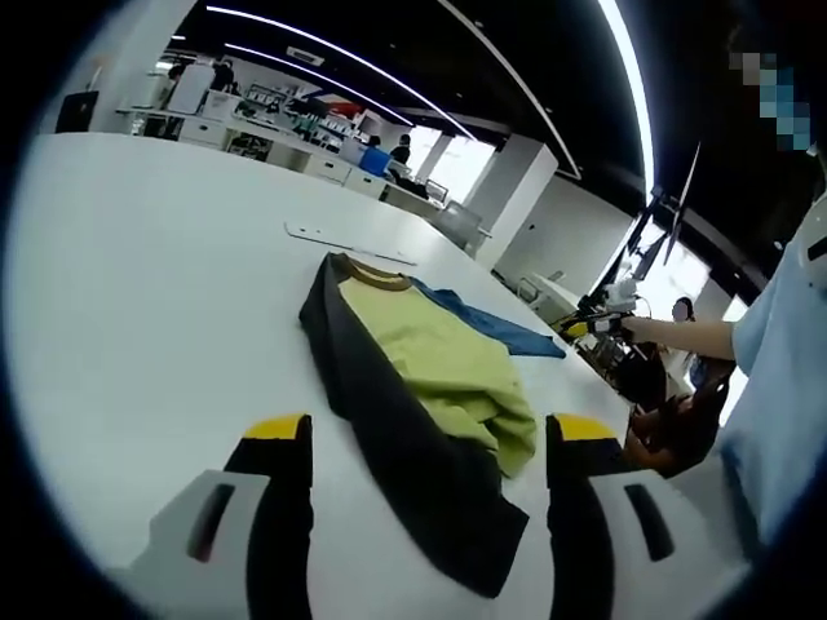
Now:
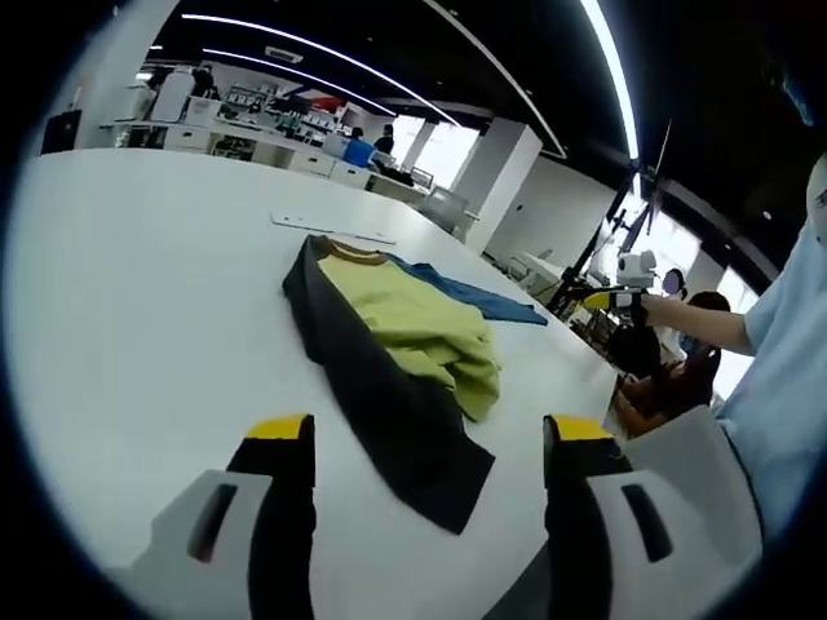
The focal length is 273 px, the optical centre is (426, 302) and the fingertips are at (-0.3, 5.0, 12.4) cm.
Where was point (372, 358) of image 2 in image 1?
[403, 408]
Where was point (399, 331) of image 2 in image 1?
[434, 382]
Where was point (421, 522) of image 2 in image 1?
[457, 588]
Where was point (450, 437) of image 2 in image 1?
[485, 496]
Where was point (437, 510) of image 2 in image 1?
[472, 575]
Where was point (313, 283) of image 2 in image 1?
[334, 313]
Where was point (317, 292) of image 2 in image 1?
[339, 325]
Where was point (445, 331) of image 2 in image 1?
[485, 384]
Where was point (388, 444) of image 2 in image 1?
[423, 516]
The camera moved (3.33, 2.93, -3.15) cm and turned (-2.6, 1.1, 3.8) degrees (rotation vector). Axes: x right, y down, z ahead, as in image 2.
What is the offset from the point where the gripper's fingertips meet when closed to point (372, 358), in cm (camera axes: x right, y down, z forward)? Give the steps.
In image 1: (403, 408)
Lens distortion: too large to triangulate
Estimated depth: about 21.7 cm
Right of the camera: about -4.4 cm
Down from the camera: about 4.6 cm
From the fingertips = (right, down, depth) - fingertips = (-4.4, 4.6, 21.7) - (-0.3, 5.0, 12.4) = (-4.1, -0.4, 9.3) cm
Between the fingers? no
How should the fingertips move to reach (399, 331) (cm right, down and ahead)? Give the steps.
In image 1: (434, 382)
Lens distortion: small
With the camera's turn undone = (434, 382) rotated by (2.6, -1.1, -3.8) degrees = (434, 368)
Shift in y = 368 - 331 = 37 px
Pixels from centre = 368 - 302 = 66 px
Depth = (focal length * move down - pixels from centre * move ahead) / shift = (273 * 2.93 - 66 * (-3.15)) / 37 = (799.89 - (-207.9)) / 37 = 1007.79 / 37 = 27.2 cm
Right of the camera = (x - centre x) * depth / focal length = (399 - 426) * 27.2 / 273 = -2.7 cm
Down from the camera = (y - centre y) * depth / focal length = (331 - 302) * 27.2 / 273 = 2.9 cm
From the fingertips = (right, down, depth) - fingertips = (-2.7, 2.9, 27.2) - (-0.3, 5.0, 12.4) = (-2.4, -2.1, 14.8) cm
Between the fingers? no
